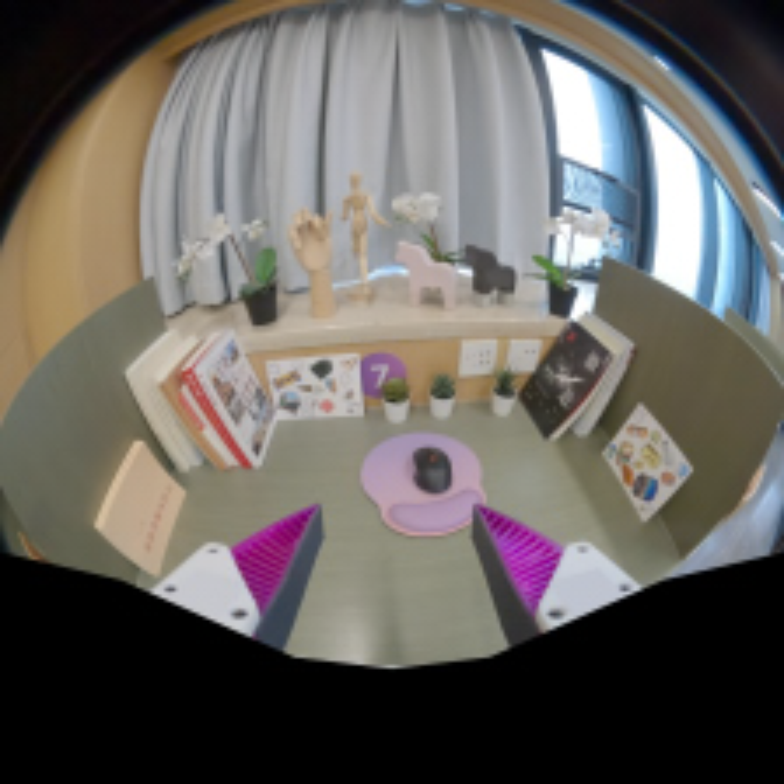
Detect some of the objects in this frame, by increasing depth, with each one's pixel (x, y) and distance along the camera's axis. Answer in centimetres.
white orchid plant: [596, 222], 46.6 cm
book: [621, 348], 49.9 cm
black computer mouse: [432, 474], 51.7 cm
book: [225, 386], 51.9 cm
wooden hand model: [309, 236], 56.2 cm
purple mouse pad: [386, 470], 57.3 cm
white orchid plant: [264, 274], 61.2 cm
book: [565, 379], 61.4 cm
wooden mannequin figure: [358, 204], 62.4 cm
white orchid plant: [425, 208], 62.5 cm
pink horse figurine: [418, 260], 64.4 cm
black horse figurine: [488, 274], 65.0 cm
small potted plant: [393, 393], 66.9 cm
small potted plant: [505, 379], 67.3 cm
small potted plant: [442, 390], 67.4 cm
book: [320, 386], 67.8 cm
purple round sign: [376, 369], 68.2 cm

